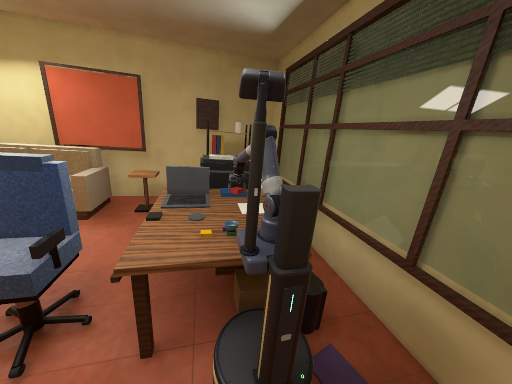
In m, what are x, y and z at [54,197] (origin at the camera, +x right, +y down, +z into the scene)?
(-1.379, 0.038, 1.371)

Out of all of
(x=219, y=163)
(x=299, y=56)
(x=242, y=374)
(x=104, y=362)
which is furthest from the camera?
(x=299, y=56)

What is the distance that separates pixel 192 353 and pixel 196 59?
4.350 m

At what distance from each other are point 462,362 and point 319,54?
3.187m

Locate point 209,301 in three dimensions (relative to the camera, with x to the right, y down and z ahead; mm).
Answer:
(-417, 982, 1796)

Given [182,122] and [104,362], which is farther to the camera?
[182,122]

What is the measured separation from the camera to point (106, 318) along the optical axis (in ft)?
5.132

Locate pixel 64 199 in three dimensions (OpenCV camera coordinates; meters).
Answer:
(-1.329, 0.052, 1.391)

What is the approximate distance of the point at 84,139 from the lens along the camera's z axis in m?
3.624

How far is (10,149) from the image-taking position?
2.982 meters

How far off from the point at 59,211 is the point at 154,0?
8.712 feet

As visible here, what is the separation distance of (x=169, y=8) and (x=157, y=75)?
1.328 m

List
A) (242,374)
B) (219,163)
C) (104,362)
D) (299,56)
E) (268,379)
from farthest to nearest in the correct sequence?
(299,56)
(219,163)
(104,362)
(242,374)
(268,379)

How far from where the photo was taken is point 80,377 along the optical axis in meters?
1.197

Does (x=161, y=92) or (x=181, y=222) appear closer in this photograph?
(x=181, y=222)

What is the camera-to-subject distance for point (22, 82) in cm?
325.0

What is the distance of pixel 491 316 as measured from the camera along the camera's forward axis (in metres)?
1.066

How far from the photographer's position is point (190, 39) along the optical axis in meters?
3.422

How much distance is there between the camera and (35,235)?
1.411 meters

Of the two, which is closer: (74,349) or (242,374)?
(242,374)

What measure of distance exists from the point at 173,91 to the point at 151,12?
1235 mm

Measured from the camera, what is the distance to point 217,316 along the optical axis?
65.33 inches

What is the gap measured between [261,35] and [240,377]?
12.885ft
